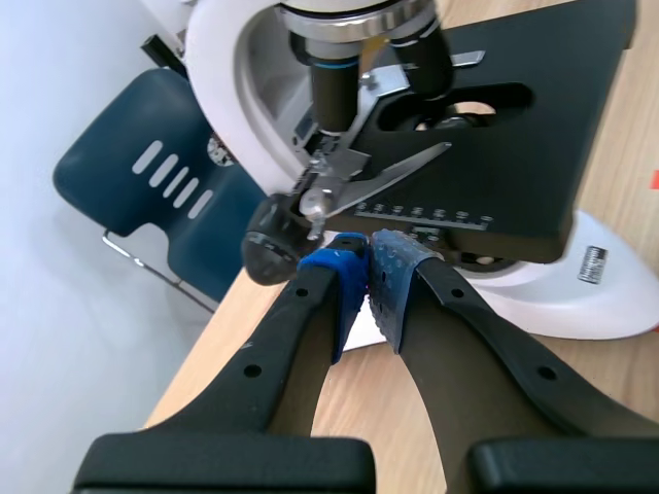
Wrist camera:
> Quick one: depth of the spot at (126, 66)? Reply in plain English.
The spot at (126, 66) appears at a camera distance of 132.8 centimeters.
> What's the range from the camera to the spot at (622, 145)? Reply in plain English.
The spot at (622, 145) sits 33.7 centimeters from the camera.
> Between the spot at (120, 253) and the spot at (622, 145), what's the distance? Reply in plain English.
The Euclidean distance from the spot at (120, 253) to the spot at (622, 145) measures 110.8 centimeters.
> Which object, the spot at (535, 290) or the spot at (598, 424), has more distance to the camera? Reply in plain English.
Between the spot at (535, 290) and the spot at (598, 424), the more distant from the lens is the spot at (535, 290).
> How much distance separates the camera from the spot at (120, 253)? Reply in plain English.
The spot at (120, 253) sits 108.4 centimeters from the camera.
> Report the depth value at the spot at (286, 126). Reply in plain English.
Seen from the camera, the spot at (286, 126) lies at a depth of 24.2 centimeters.
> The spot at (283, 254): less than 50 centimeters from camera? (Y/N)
Y
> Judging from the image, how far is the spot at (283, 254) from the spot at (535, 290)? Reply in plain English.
The distance from the spot at (283, 254) to the spot at (535, 290) is 16.0 centimeters.
